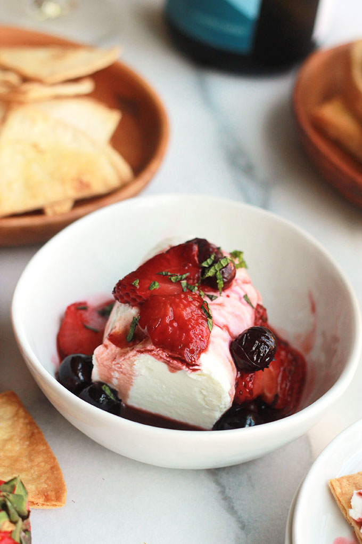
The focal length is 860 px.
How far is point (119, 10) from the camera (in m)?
0.560
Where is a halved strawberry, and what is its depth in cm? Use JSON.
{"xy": [158, 281], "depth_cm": 28.8}
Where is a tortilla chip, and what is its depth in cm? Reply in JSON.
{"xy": [83, 116], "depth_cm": 41.3}
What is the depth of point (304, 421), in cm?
26.6
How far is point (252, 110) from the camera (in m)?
0.489
